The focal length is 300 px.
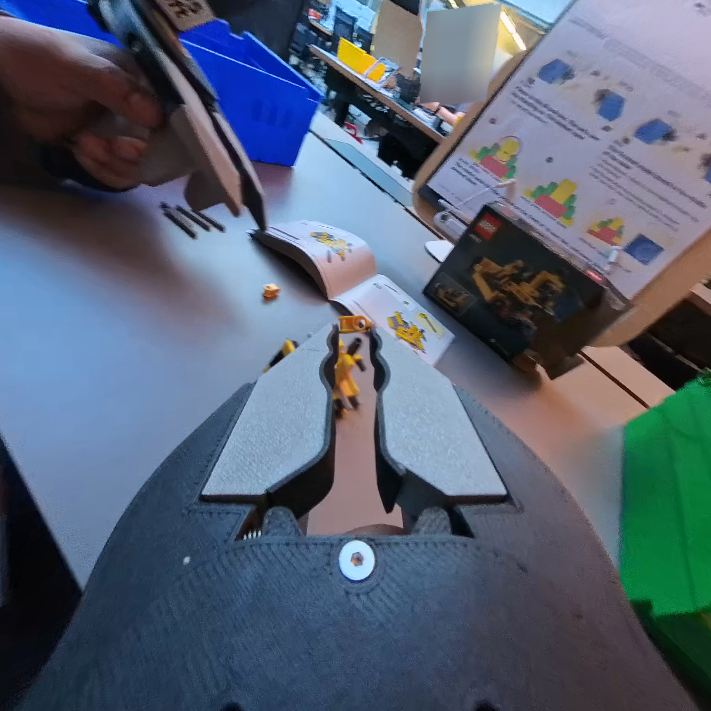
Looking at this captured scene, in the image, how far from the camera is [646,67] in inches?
13.09

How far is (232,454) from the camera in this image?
7.2 centimetres

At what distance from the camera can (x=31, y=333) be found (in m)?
0.167

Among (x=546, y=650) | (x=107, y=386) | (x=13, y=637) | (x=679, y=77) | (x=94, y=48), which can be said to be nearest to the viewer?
(x=546, y=650)

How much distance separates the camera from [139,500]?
6.2cm

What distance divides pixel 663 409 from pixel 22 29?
2.090ft

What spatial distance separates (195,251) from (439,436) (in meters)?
0.273

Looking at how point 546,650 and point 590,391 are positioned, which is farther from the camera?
point 590,391

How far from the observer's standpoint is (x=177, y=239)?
0.264 meters

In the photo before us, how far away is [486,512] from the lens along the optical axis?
61 millimetres

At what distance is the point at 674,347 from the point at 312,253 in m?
2.123

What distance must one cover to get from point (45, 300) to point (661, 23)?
0.647 meters

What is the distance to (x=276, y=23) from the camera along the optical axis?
1.104 m

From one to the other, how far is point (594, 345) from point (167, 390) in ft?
1.471

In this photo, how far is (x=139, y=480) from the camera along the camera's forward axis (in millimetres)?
145

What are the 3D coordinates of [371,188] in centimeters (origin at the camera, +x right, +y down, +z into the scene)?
(3.1, -32.4, 57.9)

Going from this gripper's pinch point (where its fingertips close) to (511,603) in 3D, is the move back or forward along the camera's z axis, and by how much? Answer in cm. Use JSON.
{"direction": "back", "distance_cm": 10.8}

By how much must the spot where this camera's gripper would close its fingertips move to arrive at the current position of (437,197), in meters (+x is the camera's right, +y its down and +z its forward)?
(0.111, -0.199, 0.251)

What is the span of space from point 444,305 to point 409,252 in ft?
0.419

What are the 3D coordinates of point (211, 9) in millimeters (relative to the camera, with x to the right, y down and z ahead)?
(-103, -249, 214)

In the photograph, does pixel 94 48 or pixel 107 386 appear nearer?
pixel 107 386

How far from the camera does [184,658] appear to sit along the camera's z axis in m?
0.040

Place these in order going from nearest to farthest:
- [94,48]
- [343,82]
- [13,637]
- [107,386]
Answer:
[13,637]
[107,386]
[94,48]
[343,82]

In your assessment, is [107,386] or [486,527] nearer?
[486,527]

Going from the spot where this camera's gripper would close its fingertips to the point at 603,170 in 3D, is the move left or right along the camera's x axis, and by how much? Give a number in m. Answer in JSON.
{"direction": "right", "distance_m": 0.289}

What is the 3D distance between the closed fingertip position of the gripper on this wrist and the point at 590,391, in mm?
421

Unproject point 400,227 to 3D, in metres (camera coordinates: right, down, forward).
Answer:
(0.078, -0.219, 0.510)
